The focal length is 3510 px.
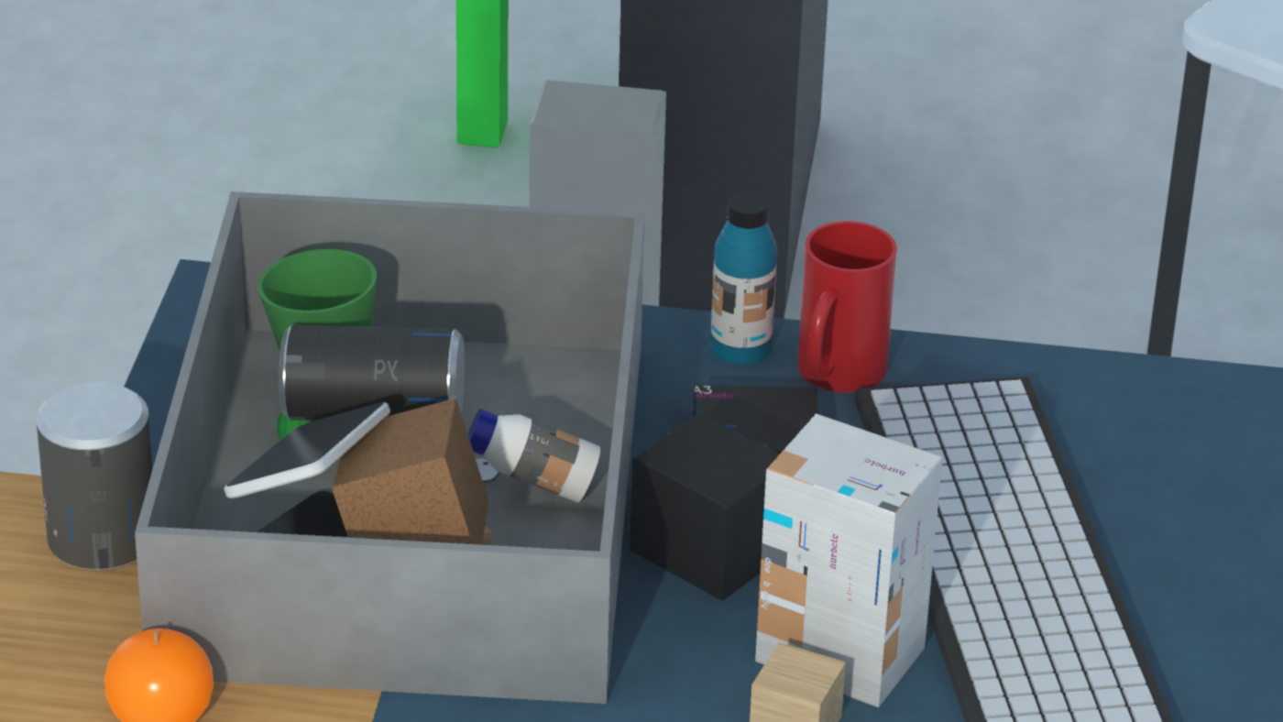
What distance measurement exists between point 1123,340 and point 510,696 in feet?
6.520

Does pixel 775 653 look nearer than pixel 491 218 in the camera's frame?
Yes

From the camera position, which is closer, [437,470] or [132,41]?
[437,470]

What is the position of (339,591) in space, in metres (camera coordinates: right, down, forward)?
(-0.192, 0.146, 2.227)

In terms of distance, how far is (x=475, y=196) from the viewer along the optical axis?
171.26 inches

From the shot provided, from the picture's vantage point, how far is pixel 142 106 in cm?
450.3

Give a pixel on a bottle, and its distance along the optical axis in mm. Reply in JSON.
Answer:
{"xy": [744, 282], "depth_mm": 2542}

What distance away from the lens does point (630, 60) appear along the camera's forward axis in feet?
13.001

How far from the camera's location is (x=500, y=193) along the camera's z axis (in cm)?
435.7

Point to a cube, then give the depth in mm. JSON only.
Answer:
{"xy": [798, 687], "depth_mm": 2218}

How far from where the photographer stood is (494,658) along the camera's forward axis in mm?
2252

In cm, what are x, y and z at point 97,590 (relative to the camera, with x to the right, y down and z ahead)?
(-36.5, 15.4, 234.9)

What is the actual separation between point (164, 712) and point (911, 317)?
207.4 cm

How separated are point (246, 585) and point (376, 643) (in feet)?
0.301

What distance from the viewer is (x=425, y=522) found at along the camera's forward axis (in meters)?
2.245

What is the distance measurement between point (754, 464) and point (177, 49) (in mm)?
2422

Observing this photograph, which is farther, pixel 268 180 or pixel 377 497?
pixel 268 180

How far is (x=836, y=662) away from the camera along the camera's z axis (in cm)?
223.8

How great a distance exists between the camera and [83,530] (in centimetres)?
234.2
